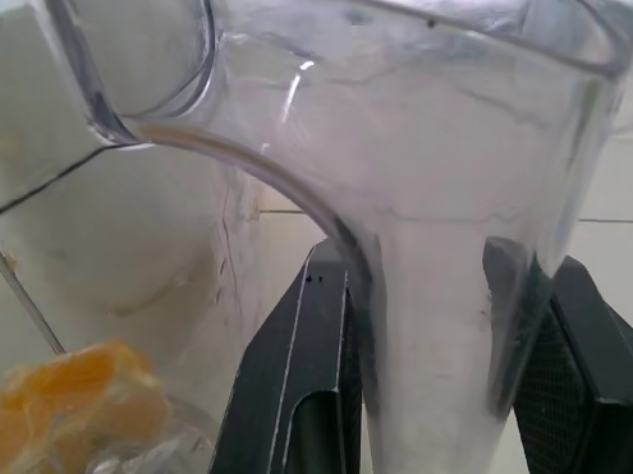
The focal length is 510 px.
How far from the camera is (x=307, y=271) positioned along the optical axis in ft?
0.242

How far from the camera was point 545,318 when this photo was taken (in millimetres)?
68

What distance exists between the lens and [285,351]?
0.211 ft

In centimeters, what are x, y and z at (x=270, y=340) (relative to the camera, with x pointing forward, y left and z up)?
(6.6, 0.6, -1.3)

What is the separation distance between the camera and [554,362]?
6.4cm

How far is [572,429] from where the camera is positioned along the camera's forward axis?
6.1 cm

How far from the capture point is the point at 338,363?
6.3 centimetres

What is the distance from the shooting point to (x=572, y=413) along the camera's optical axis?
0.197 ft

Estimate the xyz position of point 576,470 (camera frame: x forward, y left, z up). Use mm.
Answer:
(62, -32, -29)

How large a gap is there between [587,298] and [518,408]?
20mm

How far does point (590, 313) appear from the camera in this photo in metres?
0.066

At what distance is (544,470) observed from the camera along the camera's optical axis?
0.221 feet

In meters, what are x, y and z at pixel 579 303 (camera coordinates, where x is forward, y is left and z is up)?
(0.068, -0.036, -0.009)
